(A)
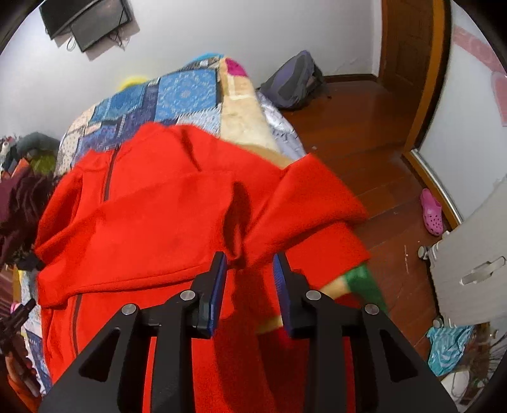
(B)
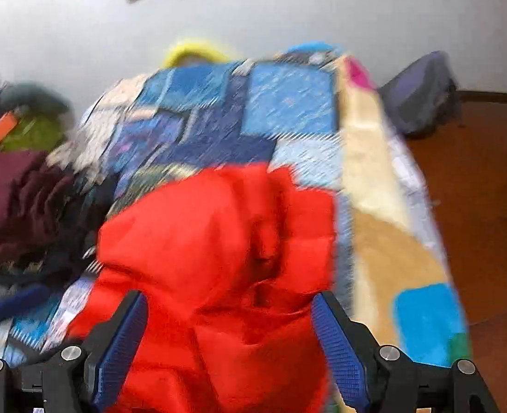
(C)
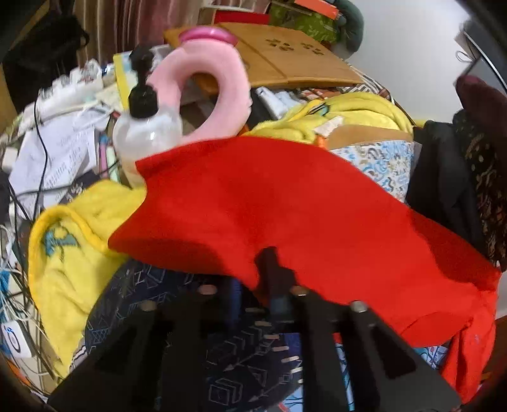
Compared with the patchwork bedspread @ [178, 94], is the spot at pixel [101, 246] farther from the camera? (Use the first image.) No
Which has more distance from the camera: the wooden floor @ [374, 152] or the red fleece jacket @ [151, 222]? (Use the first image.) The wooden floor
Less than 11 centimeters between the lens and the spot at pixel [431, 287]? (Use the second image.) No
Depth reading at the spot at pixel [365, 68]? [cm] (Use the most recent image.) 96.8 centimeters
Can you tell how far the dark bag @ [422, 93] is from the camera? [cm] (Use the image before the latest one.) 102.3 centimeters
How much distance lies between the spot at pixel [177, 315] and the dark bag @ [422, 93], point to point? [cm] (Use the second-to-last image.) 129.3 centimeters
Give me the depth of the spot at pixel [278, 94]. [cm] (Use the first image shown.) 107.7 centimeters
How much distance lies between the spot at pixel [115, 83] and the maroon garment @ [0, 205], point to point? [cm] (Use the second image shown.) 57.4 centimeters
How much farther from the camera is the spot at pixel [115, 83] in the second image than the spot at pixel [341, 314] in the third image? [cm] 65.2 centimeters
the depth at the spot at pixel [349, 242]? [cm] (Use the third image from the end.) 18.1 centimeters
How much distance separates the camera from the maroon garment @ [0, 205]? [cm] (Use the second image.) 27.5 centimeters
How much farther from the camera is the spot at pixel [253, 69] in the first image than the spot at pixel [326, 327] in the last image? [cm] 108.6 centimeters
